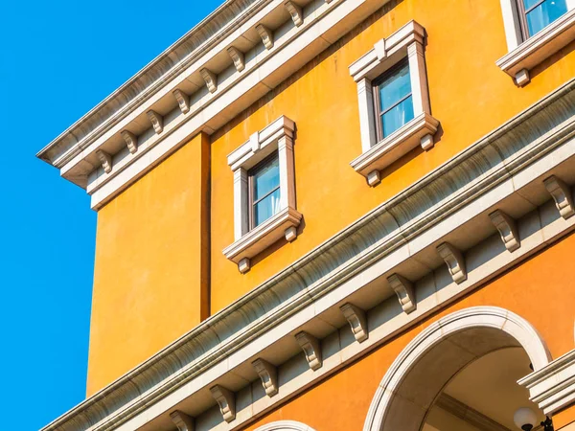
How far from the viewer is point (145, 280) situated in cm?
2114

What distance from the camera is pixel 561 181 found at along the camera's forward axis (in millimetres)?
15992

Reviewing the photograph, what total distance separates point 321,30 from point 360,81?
1.33m

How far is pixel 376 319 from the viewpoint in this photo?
686 inches

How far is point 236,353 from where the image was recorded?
60.0 feet

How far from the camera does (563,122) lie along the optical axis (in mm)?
15953

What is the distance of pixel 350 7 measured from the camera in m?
20.0

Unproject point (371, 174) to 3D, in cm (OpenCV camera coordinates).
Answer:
(104, -51, 1852)

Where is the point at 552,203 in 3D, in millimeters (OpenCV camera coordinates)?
(2881, -130, 16172)

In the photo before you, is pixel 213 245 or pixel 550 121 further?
pixel 213 245

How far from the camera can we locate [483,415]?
1958 cm

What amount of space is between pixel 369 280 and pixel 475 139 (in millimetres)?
2099

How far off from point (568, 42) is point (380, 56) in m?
2.94

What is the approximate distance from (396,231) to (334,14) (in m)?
4.30

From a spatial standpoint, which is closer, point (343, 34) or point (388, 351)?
point (388, 351)

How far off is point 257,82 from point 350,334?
188 inches

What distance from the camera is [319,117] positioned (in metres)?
19.9

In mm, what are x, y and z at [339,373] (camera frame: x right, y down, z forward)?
(616, 1858, 17531)

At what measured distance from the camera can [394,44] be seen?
62.6 feet

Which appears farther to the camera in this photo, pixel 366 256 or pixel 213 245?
pixel 213 245

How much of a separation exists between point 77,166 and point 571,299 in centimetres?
991
